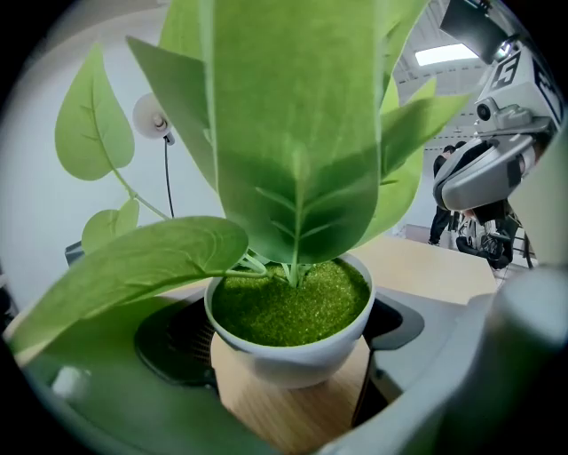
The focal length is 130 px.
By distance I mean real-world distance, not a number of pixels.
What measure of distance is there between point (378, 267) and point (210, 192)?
31.62 inches

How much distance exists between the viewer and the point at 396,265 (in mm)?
184

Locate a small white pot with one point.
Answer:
[293,351]

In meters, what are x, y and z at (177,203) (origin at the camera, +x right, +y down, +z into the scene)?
(-0.588, -0.120, 0.608)

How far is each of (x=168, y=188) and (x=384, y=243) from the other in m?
0.76

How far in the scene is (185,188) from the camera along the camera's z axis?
2.022 ft

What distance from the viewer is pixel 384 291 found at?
7.4cm

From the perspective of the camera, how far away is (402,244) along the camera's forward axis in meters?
0.25

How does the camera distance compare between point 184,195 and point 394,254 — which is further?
point 184,195

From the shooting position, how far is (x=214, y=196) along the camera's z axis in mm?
704

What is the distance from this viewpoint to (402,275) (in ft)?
0.51

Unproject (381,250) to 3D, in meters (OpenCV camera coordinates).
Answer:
(0.199, 0.052, 0.241)

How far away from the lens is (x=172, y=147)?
533 millimetres

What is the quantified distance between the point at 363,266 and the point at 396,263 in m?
0.17

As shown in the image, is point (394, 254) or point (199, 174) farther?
point (199, 174)

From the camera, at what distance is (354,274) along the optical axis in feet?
0.30
